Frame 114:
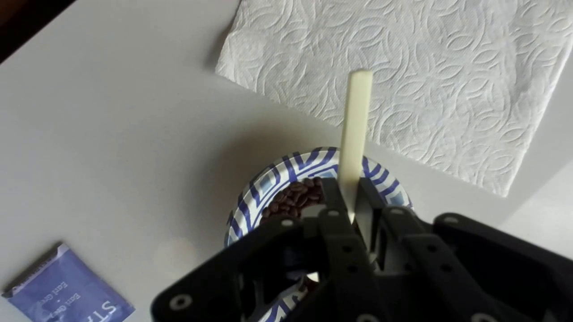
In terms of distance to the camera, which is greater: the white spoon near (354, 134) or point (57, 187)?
Between the white spoon near (354, 134) and point (57, 187), the greater distance from the camera belongs to point (57, 187).
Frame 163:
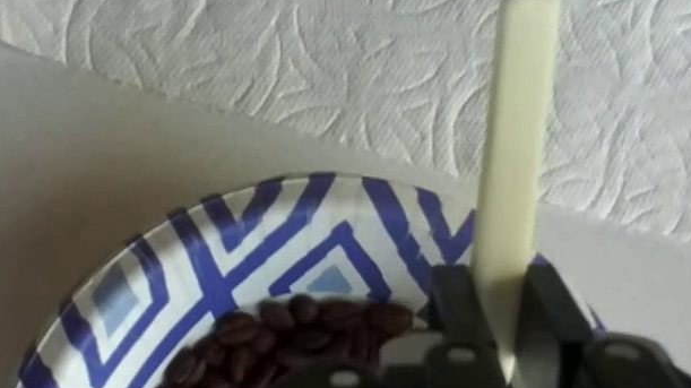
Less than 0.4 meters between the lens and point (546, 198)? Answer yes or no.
Yes.
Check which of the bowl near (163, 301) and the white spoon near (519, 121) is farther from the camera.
Out of the bowl near (163, 301) and the white spoon near (519, 121), the one further from the camera is the bowl.
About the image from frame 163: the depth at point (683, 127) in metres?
By my estimate, point (683, 127) is 0.248 meters from the camera.
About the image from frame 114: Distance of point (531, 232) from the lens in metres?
In camera coordinates, point (531, 232) has a depth of 0.308 meters.
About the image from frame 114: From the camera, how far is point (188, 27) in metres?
The camera is separated from point (188, 27) by 0.249 meters.
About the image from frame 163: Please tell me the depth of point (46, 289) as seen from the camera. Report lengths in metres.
In camera coordinates, point (46, 289) has a depth of 0.212 meters.
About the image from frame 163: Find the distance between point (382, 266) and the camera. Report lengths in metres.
Point (382, 266) has a depth from the camera of 0.213 meters.
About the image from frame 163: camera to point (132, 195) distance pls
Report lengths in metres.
Measured from the camera, point (132, 195) is 0.221 meters away.
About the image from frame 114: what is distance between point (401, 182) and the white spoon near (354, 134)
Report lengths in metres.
The distance from point (401, 182) to the white spoon near (354, 134) is 0.148 meters.
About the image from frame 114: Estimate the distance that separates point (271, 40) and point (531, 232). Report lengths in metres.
Taking depth into account, point (271, 40) and point (531, 232) are 0.294 meters apart.
